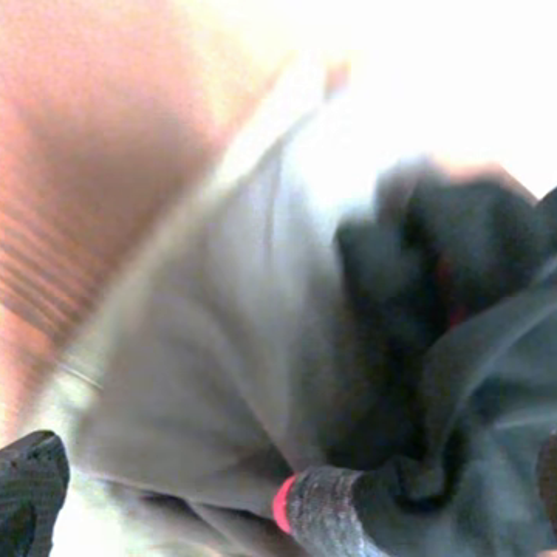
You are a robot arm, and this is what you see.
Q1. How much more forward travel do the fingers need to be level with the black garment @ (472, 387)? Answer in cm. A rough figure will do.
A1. The black garment @ (472, 387): 7 cm.

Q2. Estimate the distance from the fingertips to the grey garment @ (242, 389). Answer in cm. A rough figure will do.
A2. About 14 cm straight-line.

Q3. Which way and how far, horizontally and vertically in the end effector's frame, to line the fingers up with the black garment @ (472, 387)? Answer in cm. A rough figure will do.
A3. The gripper should go 6 cm right and 4 cm down.

